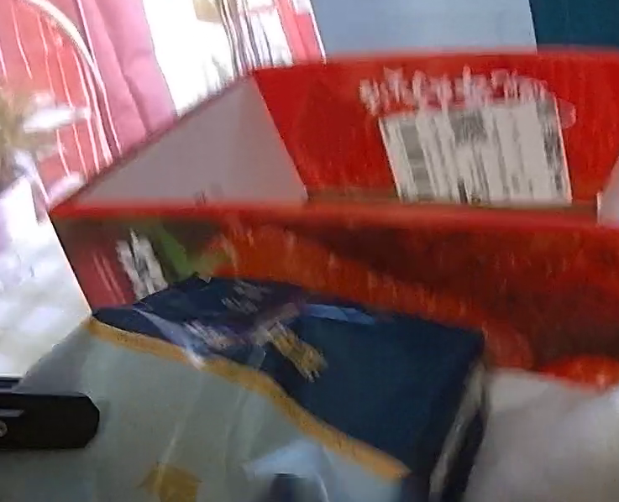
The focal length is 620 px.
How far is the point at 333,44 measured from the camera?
204.6 centimetres

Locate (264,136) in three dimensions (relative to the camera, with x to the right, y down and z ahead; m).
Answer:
(-0.034, -0.088, 0.477)

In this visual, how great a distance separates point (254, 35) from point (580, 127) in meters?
0.70

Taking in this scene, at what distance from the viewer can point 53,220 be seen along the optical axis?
313 millimetres

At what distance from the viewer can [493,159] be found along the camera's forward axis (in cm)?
42.0

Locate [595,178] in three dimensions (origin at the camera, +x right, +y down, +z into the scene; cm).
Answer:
(19.1, -5.4, 39.3)

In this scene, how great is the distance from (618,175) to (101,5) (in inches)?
24.75

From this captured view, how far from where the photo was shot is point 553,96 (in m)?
0.38

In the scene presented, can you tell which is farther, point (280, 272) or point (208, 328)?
point (280, 272)

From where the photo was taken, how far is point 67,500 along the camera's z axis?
16.4cm

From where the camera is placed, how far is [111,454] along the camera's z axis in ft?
0.55

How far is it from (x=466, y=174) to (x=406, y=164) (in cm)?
4.5

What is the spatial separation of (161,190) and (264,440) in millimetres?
263

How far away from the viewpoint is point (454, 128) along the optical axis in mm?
422

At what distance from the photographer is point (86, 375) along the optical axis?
181 millimetres

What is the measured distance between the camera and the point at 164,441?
0.16m

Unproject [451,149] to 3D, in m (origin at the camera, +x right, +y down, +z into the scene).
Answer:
(0.098, -0.073, 0.432)

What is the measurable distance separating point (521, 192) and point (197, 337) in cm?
31.1

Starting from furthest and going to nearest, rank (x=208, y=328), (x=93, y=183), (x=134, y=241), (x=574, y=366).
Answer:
(x=93, y=183) > (x=134, y=241) > (x=574, y=366) > (x=208, y=328)

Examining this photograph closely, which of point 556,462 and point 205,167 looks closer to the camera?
point 556,462

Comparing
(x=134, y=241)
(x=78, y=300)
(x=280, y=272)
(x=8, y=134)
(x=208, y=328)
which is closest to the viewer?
(x=208, y=328)

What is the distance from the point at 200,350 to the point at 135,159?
22.6cm

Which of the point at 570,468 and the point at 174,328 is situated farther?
the point at 174,328
